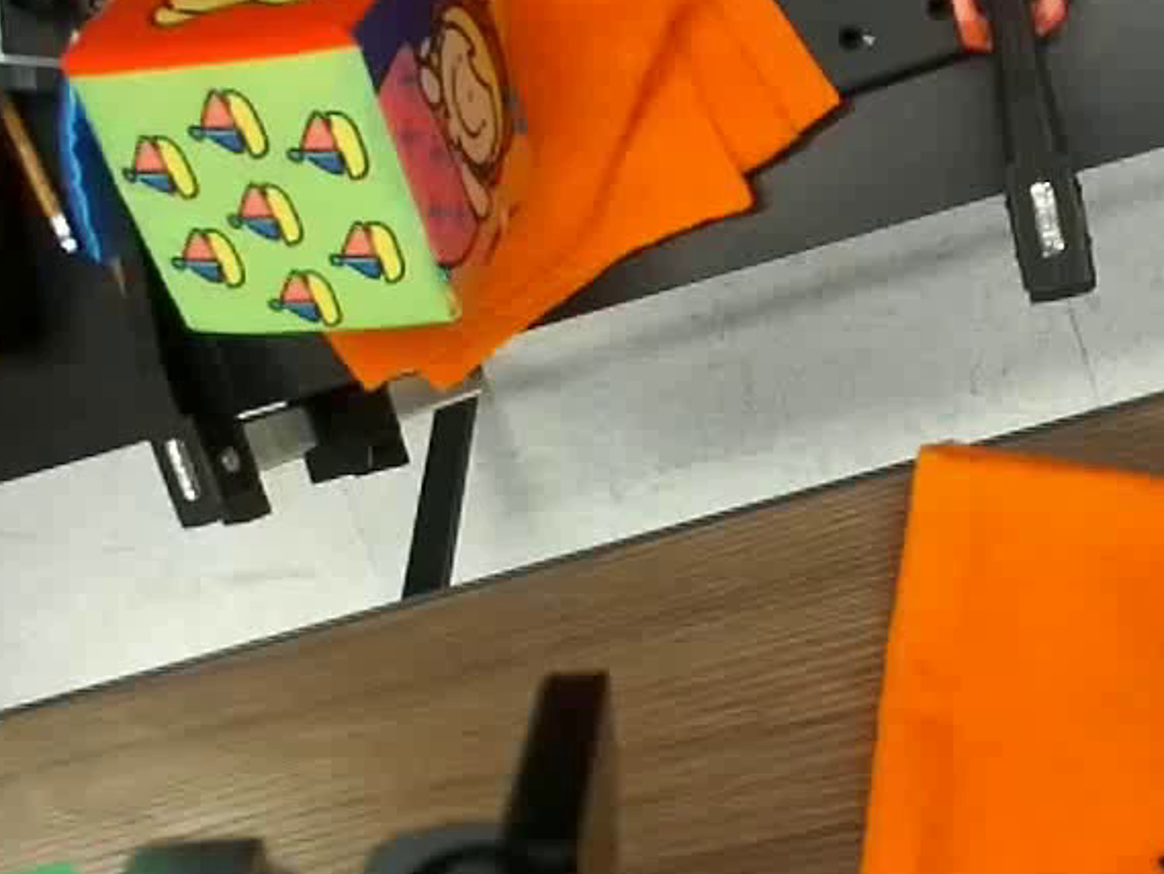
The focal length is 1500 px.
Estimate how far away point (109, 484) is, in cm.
129.6
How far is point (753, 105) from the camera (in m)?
0.43
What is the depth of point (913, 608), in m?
0.46
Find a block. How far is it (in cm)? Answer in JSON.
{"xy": [289, 72], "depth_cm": 33.3}
